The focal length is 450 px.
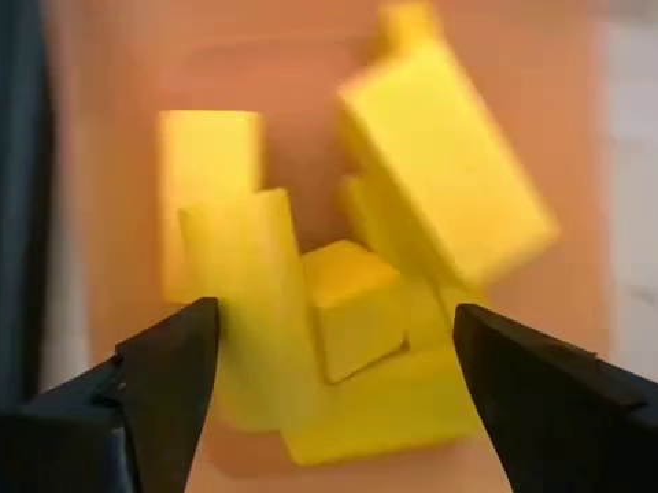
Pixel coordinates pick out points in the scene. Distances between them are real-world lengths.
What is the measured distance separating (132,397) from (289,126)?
0.422 feet

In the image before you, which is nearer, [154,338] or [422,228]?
[154,338]

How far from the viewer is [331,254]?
5.61 inches

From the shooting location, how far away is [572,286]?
18.3 centimetres

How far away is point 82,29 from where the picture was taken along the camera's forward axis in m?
0.161

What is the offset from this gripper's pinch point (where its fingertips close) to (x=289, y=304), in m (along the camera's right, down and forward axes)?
(-0.014, -0.006, 0.003)

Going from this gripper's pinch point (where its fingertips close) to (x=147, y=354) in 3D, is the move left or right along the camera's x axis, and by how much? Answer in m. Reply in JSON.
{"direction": "left", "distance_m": 0.035}

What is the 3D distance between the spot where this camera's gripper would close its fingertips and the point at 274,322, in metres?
0.018

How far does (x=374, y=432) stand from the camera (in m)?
0.133

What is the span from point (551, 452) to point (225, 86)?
0.153 m

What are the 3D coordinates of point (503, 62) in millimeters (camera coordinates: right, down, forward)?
(68, -72, 178)

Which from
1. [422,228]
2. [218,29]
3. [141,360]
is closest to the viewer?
[141,360]

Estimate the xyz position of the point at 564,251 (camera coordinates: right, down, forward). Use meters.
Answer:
(0.094, 0.002, 0.183)

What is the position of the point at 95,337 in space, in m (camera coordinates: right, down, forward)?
(-0.090, 0.035, 0.165)

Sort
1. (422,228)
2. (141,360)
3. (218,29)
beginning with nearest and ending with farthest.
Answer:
(141,360) → (422,228) → (218,29)

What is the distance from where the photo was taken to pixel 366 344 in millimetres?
126

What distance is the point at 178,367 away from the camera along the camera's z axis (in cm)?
7.5

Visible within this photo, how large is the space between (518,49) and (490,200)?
9.7 cm

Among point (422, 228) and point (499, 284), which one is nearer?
point (422, 228)

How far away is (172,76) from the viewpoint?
0.542 feet

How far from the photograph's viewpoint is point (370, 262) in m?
0.136

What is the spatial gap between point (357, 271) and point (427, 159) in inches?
1.50

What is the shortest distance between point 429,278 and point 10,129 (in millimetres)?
144

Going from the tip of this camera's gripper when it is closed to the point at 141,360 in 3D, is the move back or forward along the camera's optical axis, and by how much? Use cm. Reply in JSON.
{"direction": "back", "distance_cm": 3.8}

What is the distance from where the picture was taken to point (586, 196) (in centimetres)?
18.3

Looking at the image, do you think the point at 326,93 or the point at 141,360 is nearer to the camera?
the point at 141,360

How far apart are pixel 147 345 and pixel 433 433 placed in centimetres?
9.5
